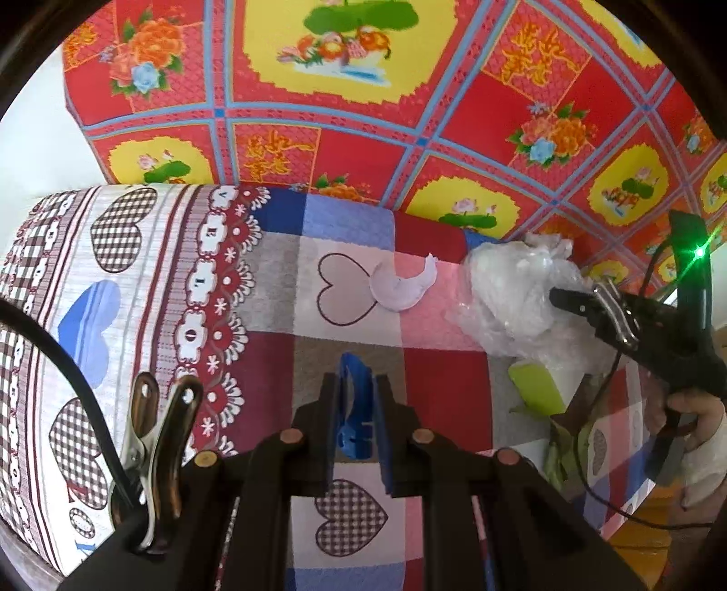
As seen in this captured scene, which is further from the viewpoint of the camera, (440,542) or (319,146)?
(319,146)

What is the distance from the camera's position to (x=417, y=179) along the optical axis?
20.8cm

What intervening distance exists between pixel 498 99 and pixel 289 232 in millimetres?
183

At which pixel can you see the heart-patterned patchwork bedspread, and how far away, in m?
(445,387), 0.187 m

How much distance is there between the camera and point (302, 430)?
0.083 metres

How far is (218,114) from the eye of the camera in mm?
144

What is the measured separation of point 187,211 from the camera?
0.185m

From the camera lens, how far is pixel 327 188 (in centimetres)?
22.6

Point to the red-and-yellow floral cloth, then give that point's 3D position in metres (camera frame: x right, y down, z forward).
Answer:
(341, 114), at (-0.007, -0.133, 0.154)

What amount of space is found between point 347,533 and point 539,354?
0.185 meters

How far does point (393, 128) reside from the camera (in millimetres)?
164

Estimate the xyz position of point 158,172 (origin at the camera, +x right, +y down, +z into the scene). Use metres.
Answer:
(-0.178, -0.127, 0.188)

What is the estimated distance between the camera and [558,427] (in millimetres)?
167

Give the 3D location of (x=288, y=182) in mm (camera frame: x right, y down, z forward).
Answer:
(-55, -111, 219)

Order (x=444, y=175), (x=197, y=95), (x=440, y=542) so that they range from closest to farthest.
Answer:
(x=440, y=542) → (x=197, y=95) → (x=444, y=175)

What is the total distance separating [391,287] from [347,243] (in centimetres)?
4.8

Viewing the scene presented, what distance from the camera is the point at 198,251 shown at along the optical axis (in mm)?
181

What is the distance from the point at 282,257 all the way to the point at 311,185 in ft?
0.254

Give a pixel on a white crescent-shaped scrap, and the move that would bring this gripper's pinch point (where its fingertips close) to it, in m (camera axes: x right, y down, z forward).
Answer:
(405, 287), offset (0.041, -0.053, 0.079)

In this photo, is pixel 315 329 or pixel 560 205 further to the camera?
pixel 560 205
